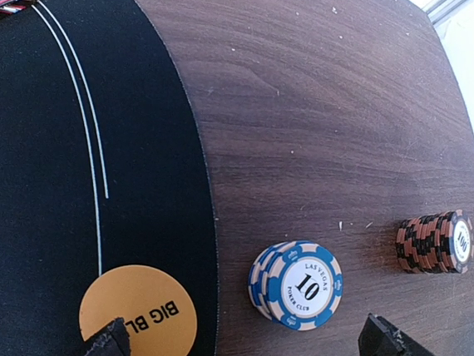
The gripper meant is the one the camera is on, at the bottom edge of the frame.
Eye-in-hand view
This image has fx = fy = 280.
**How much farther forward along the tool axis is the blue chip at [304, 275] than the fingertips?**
~3 centimeters

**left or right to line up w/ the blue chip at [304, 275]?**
Right

